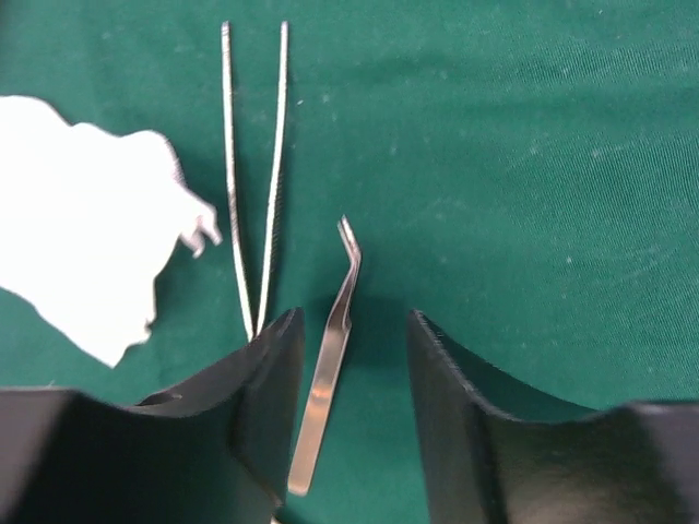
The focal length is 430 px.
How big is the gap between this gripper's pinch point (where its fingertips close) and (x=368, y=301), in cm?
1.2

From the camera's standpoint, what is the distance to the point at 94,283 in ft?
0.50

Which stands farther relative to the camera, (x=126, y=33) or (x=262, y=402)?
(x=126, y=33)

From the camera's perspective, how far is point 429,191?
0.479 feet

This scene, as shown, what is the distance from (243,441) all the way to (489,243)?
0.11m

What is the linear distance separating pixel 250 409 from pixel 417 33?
0.399 ft

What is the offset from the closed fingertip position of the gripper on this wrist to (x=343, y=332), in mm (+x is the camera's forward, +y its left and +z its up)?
(10, 4, -6)

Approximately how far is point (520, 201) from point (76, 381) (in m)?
0.19

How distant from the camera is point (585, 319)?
0.497ft

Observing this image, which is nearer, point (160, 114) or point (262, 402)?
point (262, 402)

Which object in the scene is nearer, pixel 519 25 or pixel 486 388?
pixel 486 388

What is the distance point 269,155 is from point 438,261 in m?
0.07

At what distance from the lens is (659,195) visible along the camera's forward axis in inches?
5.46

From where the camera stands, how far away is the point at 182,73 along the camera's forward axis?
0.473 feet

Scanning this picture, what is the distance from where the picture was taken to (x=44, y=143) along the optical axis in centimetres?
14.5

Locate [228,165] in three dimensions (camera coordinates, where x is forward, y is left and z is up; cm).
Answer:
(15.0, 4.5, 3.6)

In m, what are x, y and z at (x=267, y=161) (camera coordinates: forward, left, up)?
(0.149, 0.032, 0.037)

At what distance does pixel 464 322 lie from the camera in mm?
156

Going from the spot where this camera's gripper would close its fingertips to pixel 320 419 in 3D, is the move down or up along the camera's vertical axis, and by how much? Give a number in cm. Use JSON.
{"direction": "down", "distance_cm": 4.2}

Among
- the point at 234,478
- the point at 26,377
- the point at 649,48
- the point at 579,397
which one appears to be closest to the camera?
the point at 234,478

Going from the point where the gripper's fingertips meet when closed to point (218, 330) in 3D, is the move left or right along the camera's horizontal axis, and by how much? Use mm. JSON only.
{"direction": "left", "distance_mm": 53}

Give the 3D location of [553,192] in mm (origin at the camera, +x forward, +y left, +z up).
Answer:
(142, -65, 25)

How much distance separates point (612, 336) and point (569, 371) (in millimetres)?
19

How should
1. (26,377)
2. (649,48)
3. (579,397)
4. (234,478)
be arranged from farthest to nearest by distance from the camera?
(26,377)
(579,397)
(649,48)
(234,478)

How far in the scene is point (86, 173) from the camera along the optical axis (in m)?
0.14

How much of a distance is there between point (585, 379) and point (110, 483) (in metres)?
0.16

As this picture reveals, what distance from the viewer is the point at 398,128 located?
0.14 meters
